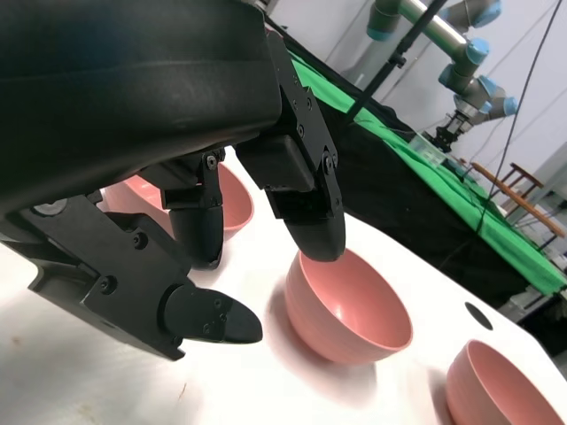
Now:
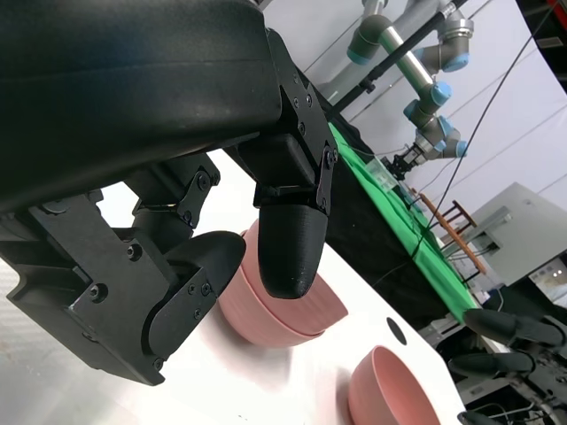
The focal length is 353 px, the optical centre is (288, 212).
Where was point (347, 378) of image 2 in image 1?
[442, 379]
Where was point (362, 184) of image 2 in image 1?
[409, 164]
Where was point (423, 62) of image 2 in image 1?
[451, 22]
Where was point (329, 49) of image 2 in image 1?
[347, 32]
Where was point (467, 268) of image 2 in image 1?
[538, 233]
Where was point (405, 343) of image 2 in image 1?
[491, 329]
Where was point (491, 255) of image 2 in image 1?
[564, 214]
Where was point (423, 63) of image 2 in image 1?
[452, 23]
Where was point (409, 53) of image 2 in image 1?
[435, 17]
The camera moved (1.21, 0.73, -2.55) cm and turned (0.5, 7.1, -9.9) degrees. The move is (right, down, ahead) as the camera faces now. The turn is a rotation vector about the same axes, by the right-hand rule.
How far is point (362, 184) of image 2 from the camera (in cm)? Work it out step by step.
Match in image 1: (409, 164)
Lens distortion: small
Corrected for the turn = (409, 164) rotated by (-0.5, -7.1, 9.9) degrees = (368, 186)
Disparity in x = 368 - 362 = 6 px, too small to triangulate
Depth ~ 96.0 cm
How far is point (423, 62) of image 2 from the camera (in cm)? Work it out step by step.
Match in image 1: (451, 22)
Lens distortion: small
Corrected for the turn = (451, 22) rotated by (-0.5, -7.1, 9.9) degrees = (428, 61)
Disparity in x = 428 - 423 = 5 px, too small to triangulate
Depth ~ 166.3 cm
